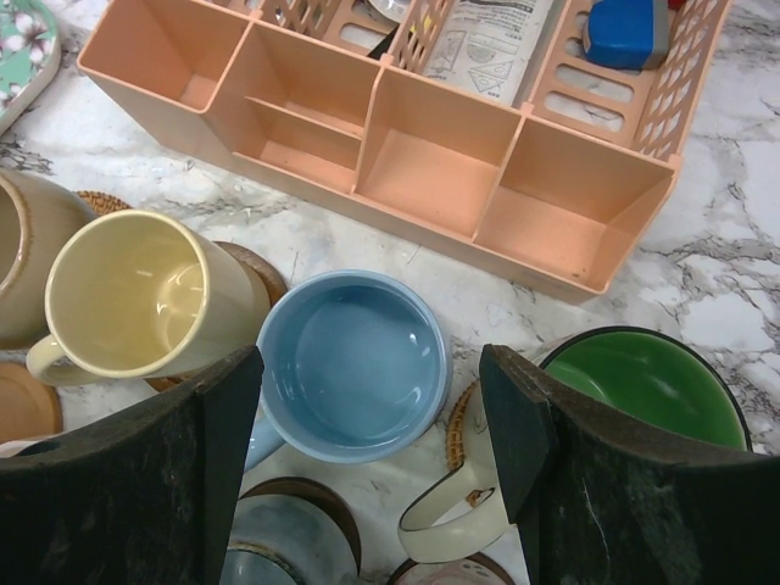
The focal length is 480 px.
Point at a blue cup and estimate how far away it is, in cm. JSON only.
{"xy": [347, 354], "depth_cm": 30.5}
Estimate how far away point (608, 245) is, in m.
0.303
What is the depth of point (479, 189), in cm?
30.8
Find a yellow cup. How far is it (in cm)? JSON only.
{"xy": [135, 294], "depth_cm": 28.3}
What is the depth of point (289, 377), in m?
0.249
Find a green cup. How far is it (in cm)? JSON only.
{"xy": [646, 390], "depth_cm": 24.2}
